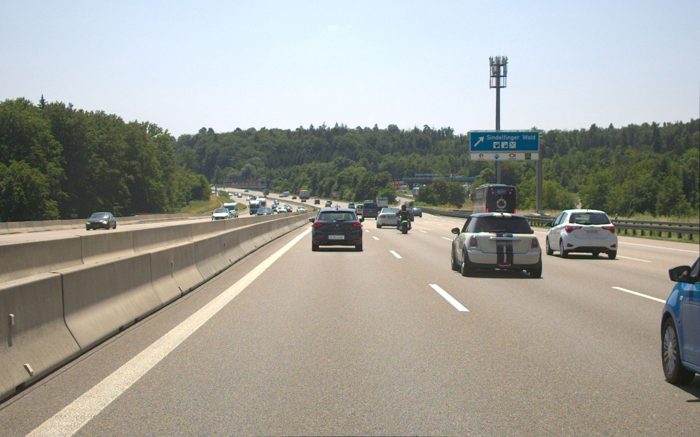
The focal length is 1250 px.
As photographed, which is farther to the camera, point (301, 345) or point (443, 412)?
point (301, 345)

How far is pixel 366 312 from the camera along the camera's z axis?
58.5ft

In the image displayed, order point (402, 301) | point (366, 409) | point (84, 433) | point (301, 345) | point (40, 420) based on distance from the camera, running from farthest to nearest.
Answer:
point (402, 301) → point (301, 345) → point (366, 409) → point (40, 420) → point (84, 433)

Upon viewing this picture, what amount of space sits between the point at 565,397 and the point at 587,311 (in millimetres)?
8441

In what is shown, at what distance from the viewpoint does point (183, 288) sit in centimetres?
2000

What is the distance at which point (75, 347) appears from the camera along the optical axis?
38.9ft

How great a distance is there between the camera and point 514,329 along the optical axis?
15.6m

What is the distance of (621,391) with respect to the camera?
409 inches

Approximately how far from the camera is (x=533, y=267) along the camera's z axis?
25.2 meters

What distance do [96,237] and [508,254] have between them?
8159 mm

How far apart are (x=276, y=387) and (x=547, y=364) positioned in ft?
10.1

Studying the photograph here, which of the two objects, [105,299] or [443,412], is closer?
[443,412]

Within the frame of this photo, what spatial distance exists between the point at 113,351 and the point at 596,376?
196 inches

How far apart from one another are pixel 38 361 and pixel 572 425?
14.9 feet

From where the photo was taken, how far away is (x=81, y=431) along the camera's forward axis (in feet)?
27.6

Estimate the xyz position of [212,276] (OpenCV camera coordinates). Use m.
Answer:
(-2.63, 1.21, 24.35)

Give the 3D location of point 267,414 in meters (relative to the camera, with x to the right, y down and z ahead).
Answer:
(-0.59, 1.47, 9.18)

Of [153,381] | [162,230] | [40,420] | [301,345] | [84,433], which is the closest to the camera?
[84,433]

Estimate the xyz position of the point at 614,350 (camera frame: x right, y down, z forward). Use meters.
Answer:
(2.85, 1.45, 13.31)

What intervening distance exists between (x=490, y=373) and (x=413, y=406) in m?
2.08

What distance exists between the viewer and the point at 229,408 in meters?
9.38

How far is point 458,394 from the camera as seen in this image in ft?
33.3
